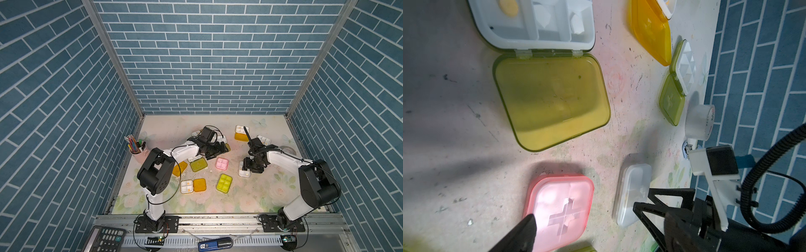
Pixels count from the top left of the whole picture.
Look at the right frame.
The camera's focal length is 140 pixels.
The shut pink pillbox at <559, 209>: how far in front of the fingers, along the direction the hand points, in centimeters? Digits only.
3.2
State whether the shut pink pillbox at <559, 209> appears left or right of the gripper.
left
